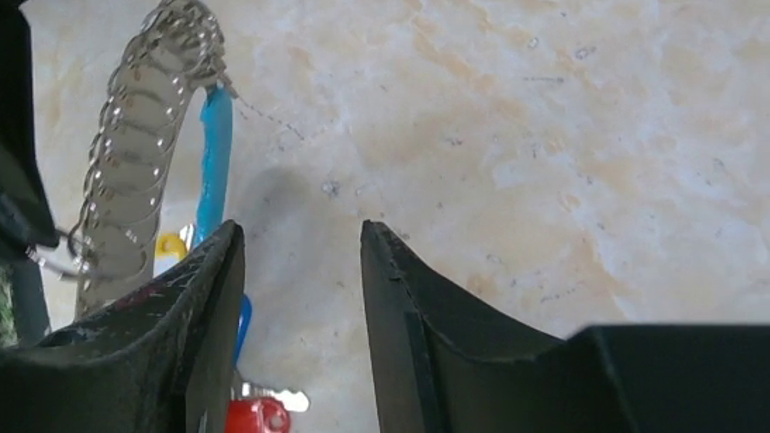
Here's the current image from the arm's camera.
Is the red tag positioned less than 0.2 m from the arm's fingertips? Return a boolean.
True
